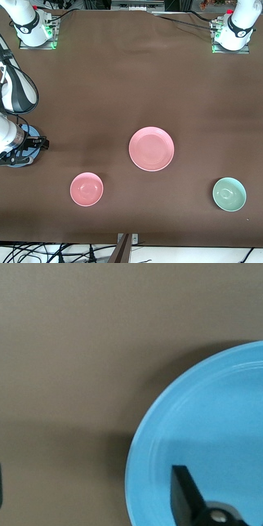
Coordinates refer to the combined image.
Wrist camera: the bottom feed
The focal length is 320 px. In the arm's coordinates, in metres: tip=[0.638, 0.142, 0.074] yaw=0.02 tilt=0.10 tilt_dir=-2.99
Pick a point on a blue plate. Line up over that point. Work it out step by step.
Blue plate: at (254, 432)
Spot straight below the gripper: (104, 426)
Gap right in the image ≈ 0.108 m
Gap up in the image ≈ -0.001 m
Image right, in the arm's axes = (cos(yaw), sin(yaw)) = (cos(0.02), sin(0.02)) = (1.000, 0.020)
Image up, in the arm's axes = (-sin(yaw), cos(yaw)) = (-0.020, 1.000)
Move = gap right × image right + gap up × image up = 0.108 × (1.000, 0.020) + (-0.001) × (-0.020, 1.000) = (0.108, 0.001) m
Target = tip + move = (0.638, 0.142) + (0.108, 0.001) = (0.746, 0.143) m
Length of the move = √(0.108² + 0.001²) = 0.108 m
Already lined up (within 0.02 m)? 0.108 ≥ 0.02, so no
